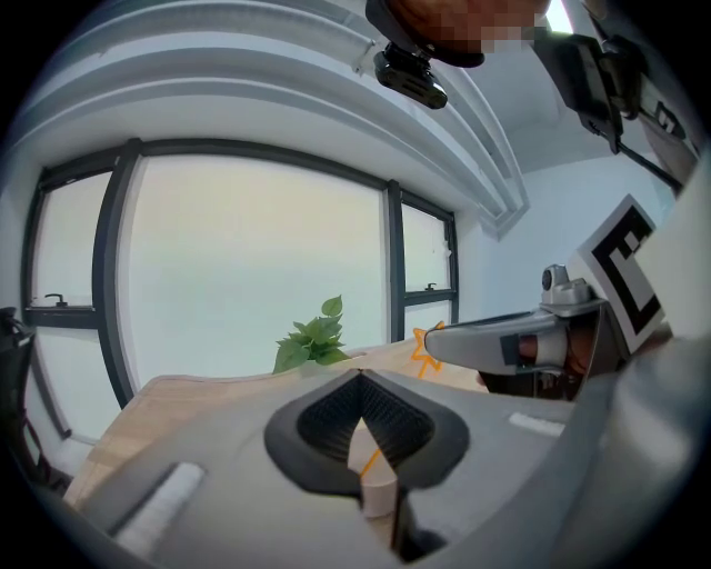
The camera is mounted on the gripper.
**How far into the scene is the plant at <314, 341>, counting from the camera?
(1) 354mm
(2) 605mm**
1

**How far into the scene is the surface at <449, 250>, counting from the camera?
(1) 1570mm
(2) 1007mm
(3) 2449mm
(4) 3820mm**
1

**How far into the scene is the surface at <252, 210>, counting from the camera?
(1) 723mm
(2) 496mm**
1

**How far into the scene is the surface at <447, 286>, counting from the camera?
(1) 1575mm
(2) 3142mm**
1

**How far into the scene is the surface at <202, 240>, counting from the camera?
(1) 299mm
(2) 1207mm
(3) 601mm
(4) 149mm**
3

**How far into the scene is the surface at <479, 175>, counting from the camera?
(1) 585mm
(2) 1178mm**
2

